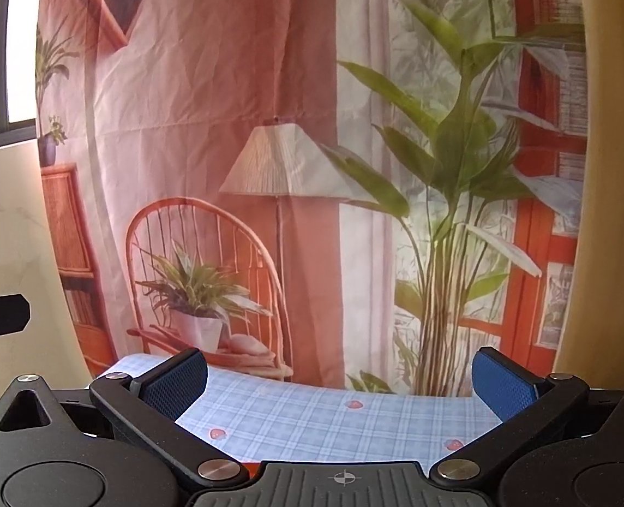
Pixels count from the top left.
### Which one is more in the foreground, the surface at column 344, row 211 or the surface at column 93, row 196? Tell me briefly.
The surface at column 344, row 211, I think.

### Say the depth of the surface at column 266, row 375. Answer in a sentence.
The surface at column 266, row 375 sits about 86.1 cm away.

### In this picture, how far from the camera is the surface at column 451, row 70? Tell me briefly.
Estimated at 54.1 cm.

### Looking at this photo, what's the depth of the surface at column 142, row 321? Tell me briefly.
About 96.1 cm from the camera.

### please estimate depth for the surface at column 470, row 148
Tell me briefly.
56.8 cm or so.

